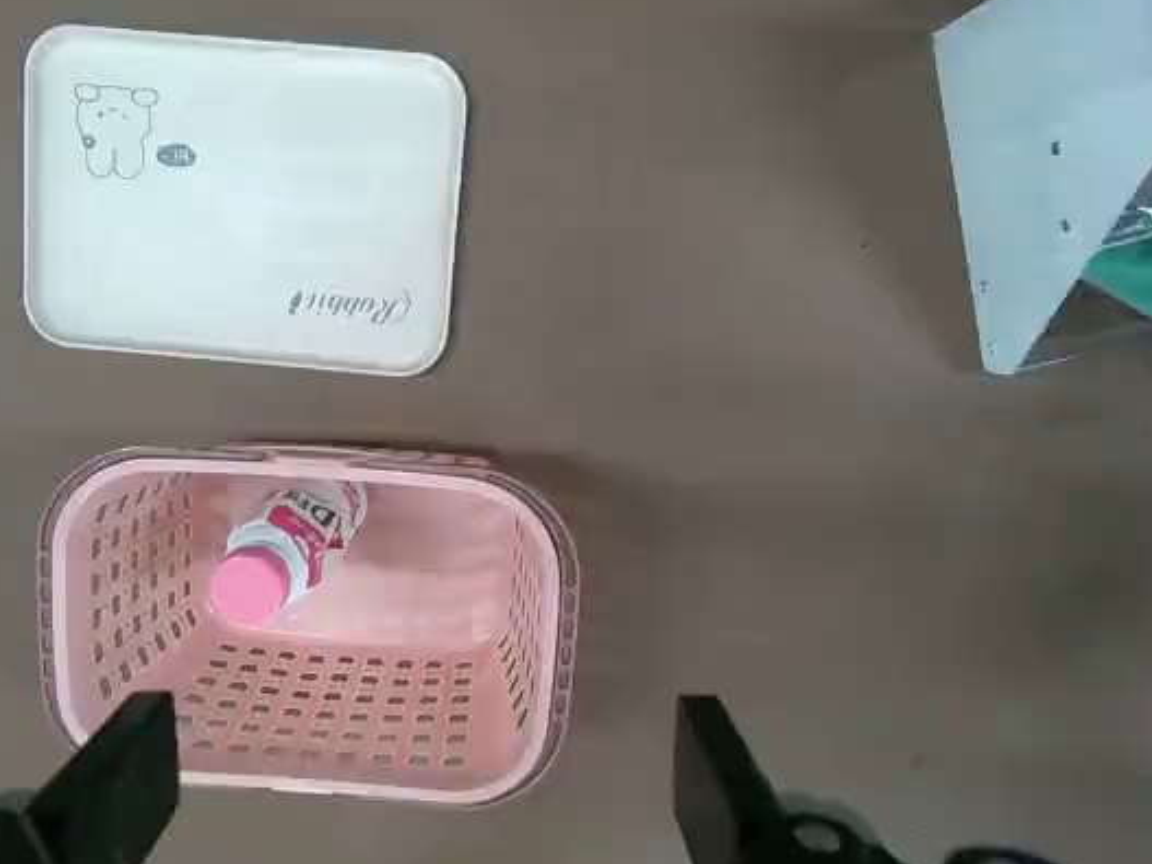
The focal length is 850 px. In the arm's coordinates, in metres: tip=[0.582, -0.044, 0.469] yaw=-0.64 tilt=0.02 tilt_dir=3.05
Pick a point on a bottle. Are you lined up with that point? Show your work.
Bottle: pixel (280, 552)
Spot straight below the gripper: (485, 414)
Gap right in the image ≈ -0.106 m
Gap up in the image ≈ -0.052 m
Image right, in the arm's axes = (cos(yaw), sin(yaw)) = (cos(-0.64), sin(-0.64)) = (0.802, -0.597)
Image up, in the arm's axes = (-sin(yaw), cos(yaw)) = (0.597, 0.802)
Move = gap right * image right + gap up * image up = -0.106 * (0.802, -0.597) + (-0.052) * (0.597, 0.802) = (-0.116, 0.022) m
New position = tip + move = (0.582, -0.044) + (-0.116, 0.022) = (0.466, -0.022) m
Length of the move = sqrt((-0.116)^2 + 0.022^2) = 0.118 m
Lined up (within 0.02 m)? 0.118 >= 0.02, so no
